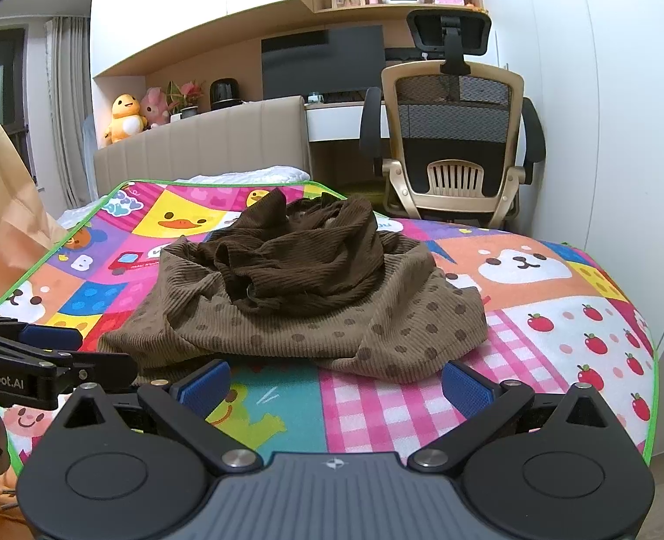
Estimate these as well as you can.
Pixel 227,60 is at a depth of 6 feet.
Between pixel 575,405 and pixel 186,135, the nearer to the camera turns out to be pixel 575,405.
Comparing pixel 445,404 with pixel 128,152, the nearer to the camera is pixel 445,404.
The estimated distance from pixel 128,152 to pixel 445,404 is 6 feet.
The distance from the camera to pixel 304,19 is 5 feet.
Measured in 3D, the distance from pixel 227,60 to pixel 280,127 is 3 feet.
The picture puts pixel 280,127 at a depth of 4 feet.
